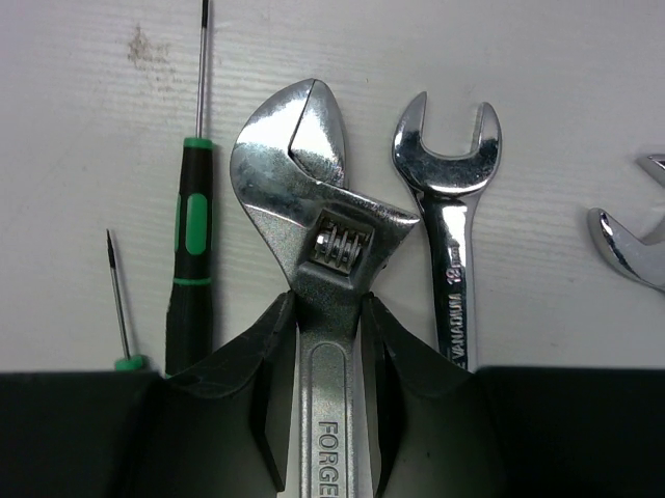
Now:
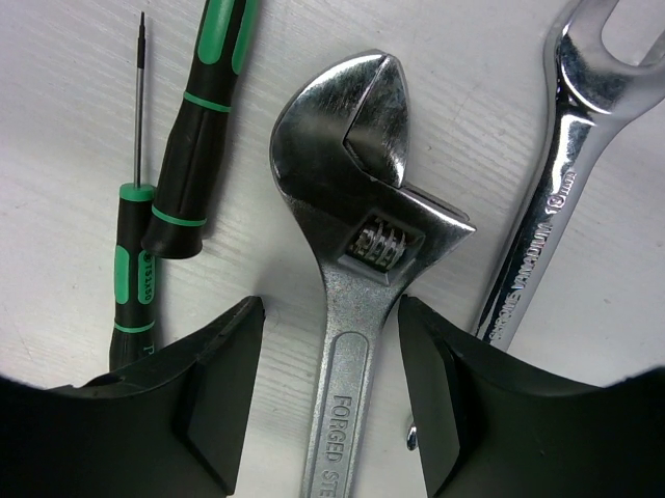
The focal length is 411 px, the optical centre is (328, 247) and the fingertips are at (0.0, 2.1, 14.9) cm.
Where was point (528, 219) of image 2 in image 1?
[438, 293]
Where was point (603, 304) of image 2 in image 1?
[551, 348]
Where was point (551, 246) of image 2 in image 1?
[470, 310]
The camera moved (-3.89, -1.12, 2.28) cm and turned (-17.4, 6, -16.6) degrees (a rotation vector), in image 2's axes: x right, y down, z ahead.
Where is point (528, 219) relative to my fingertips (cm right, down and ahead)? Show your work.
In image 1: (438, 293)
Lens distortion: small
With the camera's turn undone = (438, 293) rotated by (17.4, -6, 16.6) degrees = (394, 192)
Shift in x = 394 − 528 = -134 px
Pixels from centre = 394 − 328 = 66 px
Depth = (focal length × move right − pixels from centre × move ahead) ÷ shift = (411 × (-3.89) − 66 × 2.28) ÷ (-134) = (-1598.79 − 150.48) ÷ (-134) = -1749.27 ÷ (-134) = 13.1 cm
Right of the camera = (x − centre x) × depth ÷ focal length = (528 − 328) × 13.1 ÷ 411 = 6.4 cm
Down from the camera = (y − centre y) × depth ÷ focal length = (219 − 247) × 13.1 ÷ 411 = -0.9 cm
From the fingertips = (right, down, depth) − fingertips = (6.4, -0.9, 13.1) − (0.0, 2.1, 14.9) = (6.4, -3.0, -1.8) cm
Is that point where the fingertips would close? no
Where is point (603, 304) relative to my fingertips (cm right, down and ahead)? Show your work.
In image 1: (551, 348)
Lens distortion: small
With the camera's turn undone = (551, 348) rotated by (17.4, -6, 16.6) degrees = (473, 269)
Shift in x = 473 − 603 = -130 px
Pixels from centre = 473 − 328 = 145 px
Depth = (focal length × move right − pixels from centre × move ahead) ÷ shift = (411 × (-3.89) − 145 × 2.28) ÷ (-130) = (-1598.79 − 330.6) ÷ (-130) = -1929.39 ÷ (-130) = 14.8 cm
Right of the camera = (x − centre x) × depth ÷ focal length = (603 − 328) × 14.8 ÷ 411 = 9.9 cm
Down from the camera = (y − centre y) × depth ÷ focal length = (304 − 247) × 14.8 ÷ 411 = 2.1 cm
From the fingertips = (right, down, depth) − fingertips = (9.9, 2.1, 14.8) − (0.0, 2.1, 14.9) = (9.9, 0.0, -0.1) cm
Is that point where the fingertips would close? no
